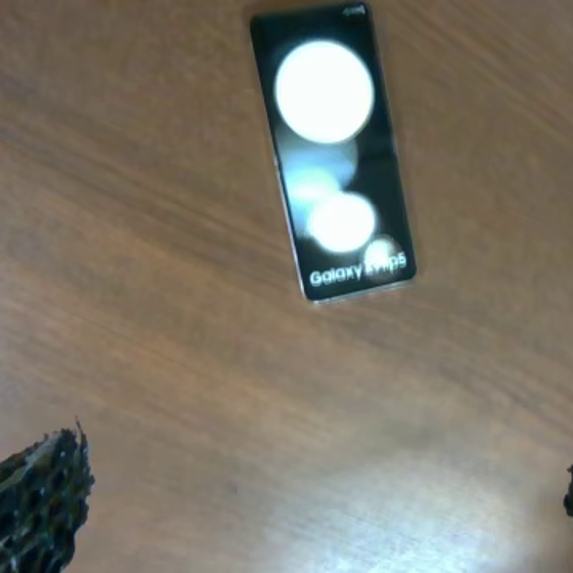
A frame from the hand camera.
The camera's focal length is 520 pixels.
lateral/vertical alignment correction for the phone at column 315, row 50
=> left: 1.4 centimetres, up: 6.4 centimetres
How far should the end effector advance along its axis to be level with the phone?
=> 25.2 centimetres
